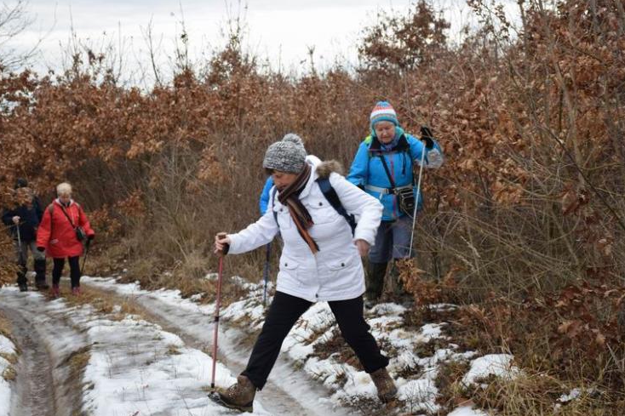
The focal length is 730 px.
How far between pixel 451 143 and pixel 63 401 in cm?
405

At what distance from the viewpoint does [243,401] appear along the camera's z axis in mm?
5316

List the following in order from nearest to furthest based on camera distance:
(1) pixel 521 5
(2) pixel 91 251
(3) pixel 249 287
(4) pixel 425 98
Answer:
(1) pixel 521 5, (4) pixel 425 98, (3) pixel 249 287, (2) pixel 91 251

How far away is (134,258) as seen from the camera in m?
15.1

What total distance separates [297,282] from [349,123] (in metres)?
6.70

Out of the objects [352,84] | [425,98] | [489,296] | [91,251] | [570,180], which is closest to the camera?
[570,180]

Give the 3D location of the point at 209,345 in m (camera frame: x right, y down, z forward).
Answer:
(-1.20, 1.61, 8.48)

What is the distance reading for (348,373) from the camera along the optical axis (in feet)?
20.9

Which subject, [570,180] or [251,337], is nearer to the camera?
[570,180]

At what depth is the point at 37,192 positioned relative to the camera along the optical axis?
57.5 ft

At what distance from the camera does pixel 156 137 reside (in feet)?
53.0

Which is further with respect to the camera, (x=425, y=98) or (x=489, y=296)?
(x=425, y=98)

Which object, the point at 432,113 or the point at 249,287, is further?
the point at 249,287

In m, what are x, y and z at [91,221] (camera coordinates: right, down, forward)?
(-5.21, 0.32, 17.08)

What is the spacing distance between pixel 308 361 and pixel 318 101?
749cm

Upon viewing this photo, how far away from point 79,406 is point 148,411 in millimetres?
855

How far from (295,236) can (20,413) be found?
3.00 metres

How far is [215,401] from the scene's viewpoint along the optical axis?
5.53m

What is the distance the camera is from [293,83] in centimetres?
1625

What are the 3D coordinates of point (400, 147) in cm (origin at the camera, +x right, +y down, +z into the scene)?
(86, -59, 707)

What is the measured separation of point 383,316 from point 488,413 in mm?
2682

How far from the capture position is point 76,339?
28.7 ft

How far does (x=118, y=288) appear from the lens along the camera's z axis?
42.5ft
